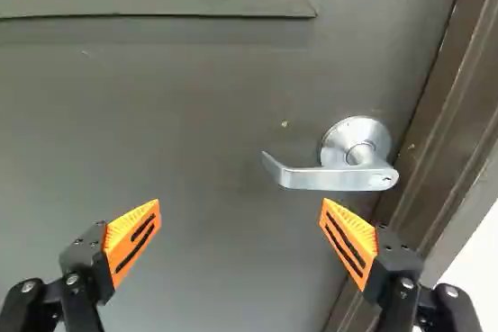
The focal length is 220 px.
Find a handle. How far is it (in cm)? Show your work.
Pixel: (355, 148)
Edges: (329, 131), (331, 190)
Span in the image = √((331 - 329)² + (190 - 131)²) = 59 px
Real span ≈ 7.3 cm
Distance from the camera = focal length × real span / span in the image = 220 × 7.3 / 59 = 27.2 cm
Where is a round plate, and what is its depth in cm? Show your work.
Pixel: (357, 130)
Edges: (320, 143), (389, 135)
Span in the image = √((389 - 320)² + (143 - 135)²) = 69 px
Real span ≈ 8.4 cm
Distance from the camera = focal length × real span / span in the image = 220 × 8.4 / 69 = 26.8 cm
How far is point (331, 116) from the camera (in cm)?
26.0
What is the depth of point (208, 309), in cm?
42.7
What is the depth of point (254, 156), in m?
0.280
